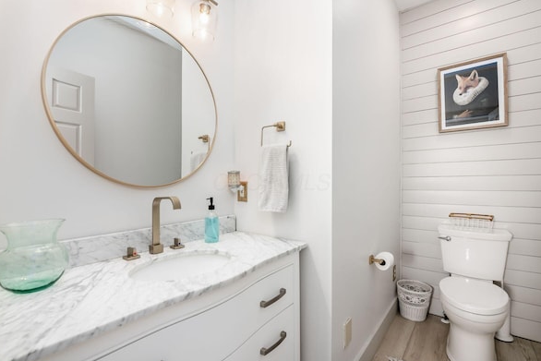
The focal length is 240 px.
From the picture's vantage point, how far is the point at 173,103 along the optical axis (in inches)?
52.5

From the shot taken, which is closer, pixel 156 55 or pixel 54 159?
pixel 54 159

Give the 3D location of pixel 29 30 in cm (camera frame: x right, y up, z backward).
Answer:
(-86, 53, -88)

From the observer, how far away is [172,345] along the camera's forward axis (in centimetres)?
68

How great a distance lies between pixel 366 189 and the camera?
1.58 meters

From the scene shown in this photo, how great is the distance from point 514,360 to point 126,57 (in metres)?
2.87

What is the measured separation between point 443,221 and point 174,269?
2131mm

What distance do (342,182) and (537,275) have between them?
1.73 metres

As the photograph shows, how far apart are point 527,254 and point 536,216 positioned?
0.28m

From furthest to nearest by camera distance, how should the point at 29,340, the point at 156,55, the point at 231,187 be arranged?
the point at 231,187, the point at 156,55, the point at 29,340

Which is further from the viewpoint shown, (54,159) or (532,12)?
(532,12)

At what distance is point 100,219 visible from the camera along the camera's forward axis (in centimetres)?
104

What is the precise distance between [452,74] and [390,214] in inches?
50.7

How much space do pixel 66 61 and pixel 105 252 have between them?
776 mm

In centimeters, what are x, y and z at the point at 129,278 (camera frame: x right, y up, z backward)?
(-49, -34, -86)

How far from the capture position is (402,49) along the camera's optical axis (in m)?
2.31

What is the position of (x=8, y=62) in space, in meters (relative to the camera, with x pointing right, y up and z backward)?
(-0.89, 0.40, -0.83)

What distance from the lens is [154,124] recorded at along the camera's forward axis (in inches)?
49.3

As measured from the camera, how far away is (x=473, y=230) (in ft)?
5.93

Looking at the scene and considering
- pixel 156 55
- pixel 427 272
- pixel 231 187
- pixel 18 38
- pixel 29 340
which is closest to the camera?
pixel 29 340

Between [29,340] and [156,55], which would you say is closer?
[29,340]

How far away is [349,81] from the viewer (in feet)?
4.45

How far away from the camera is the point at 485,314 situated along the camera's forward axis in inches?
53.8
